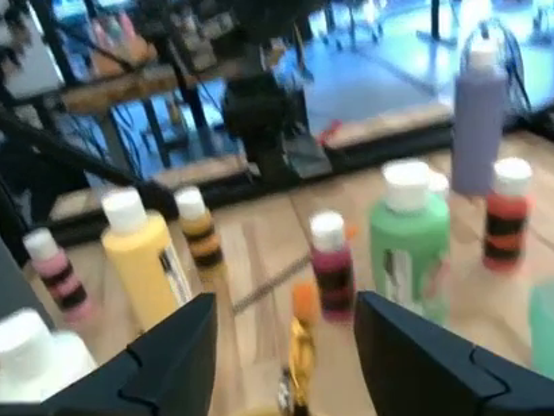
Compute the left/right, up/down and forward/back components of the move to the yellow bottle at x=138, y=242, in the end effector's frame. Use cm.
9.4 centimetres to the left, then 5.9 centimetres down, then 19.9 centimetres forward
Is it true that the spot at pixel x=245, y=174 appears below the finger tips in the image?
no
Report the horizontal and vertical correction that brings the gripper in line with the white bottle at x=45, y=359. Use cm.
11.5 centimetres to the left, then 7.8 centimetres down
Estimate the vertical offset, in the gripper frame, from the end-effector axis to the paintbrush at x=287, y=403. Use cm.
8.4 centimetres down
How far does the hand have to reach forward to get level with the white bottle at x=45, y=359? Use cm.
around 8.7 centimetres
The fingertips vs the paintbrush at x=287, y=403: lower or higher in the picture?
higher
